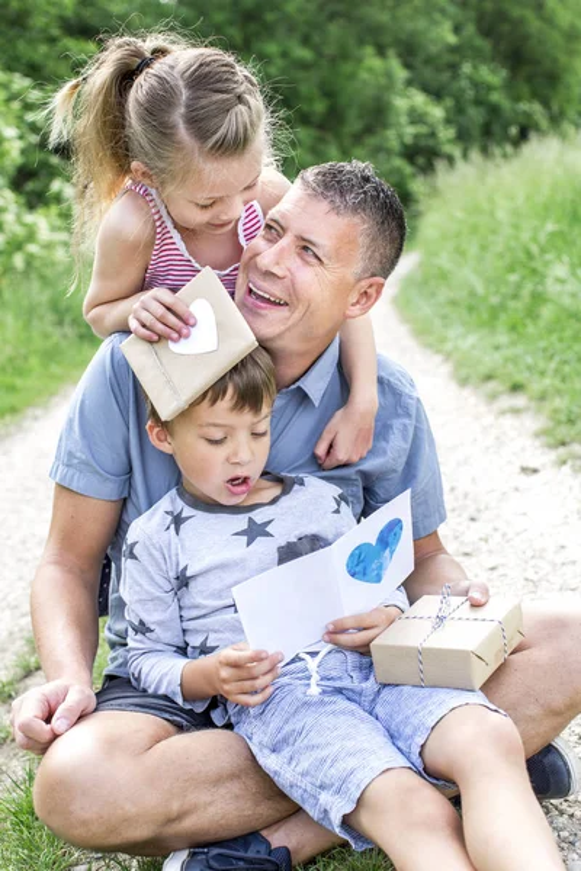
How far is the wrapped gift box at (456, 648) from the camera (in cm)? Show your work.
Edges: (374, 640), (518, 645)
Real span ≈ 29.5 cm
Span in pixels = √((518 − 374)² + (645 − 640)²) = 144 px
Focal length ≈ 1140 px
Distance = focal length × real span / span in pixels = 1140 × 29.5 / 144 = 233.5 cm
